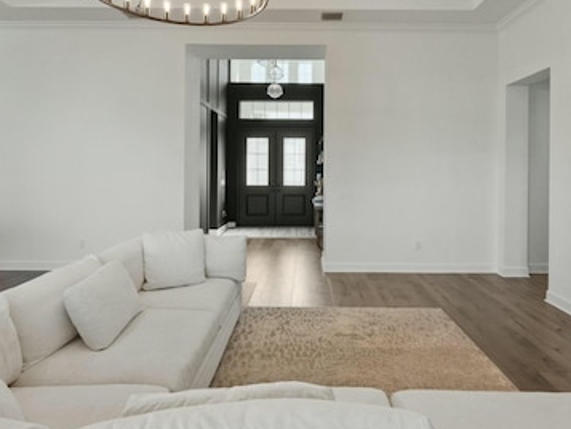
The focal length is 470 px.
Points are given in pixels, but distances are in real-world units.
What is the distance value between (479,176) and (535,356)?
9.82 ft

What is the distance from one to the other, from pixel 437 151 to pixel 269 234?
180 inches

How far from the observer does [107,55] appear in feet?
19.6

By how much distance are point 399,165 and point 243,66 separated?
6.03 metres

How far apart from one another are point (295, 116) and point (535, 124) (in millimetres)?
5837

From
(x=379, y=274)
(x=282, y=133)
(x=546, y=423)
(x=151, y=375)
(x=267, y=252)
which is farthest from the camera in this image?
(x=282, y=133)

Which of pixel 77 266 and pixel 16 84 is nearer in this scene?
pixel 77 266

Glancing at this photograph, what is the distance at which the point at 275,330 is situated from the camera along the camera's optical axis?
12.9 feet

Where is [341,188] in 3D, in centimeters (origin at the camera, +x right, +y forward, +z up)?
(73, 606, 36)

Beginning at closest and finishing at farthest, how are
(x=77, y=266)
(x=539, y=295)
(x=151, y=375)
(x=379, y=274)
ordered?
(x=151, y=375) → (x=77, y=266) → (x=539, y=295) → (x=379, y=274)

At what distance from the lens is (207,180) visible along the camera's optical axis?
30.2 feet

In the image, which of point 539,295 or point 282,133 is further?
point 282,133

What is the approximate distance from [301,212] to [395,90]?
536cm

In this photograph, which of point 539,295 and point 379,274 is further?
point 379,274

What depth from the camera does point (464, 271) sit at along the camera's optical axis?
601 centimetres

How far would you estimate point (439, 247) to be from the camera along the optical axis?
19.8ft

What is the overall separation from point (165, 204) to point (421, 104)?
354cm

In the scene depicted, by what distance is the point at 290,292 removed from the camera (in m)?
5.17

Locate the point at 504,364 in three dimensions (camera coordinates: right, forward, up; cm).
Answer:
(151, 330, -101)

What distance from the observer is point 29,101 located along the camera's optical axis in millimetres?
6072

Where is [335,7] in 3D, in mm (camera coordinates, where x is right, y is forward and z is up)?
(577, 5188, 2395)

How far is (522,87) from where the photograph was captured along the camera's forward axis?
557cm

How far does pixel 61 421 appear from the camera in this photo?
70.8 inches
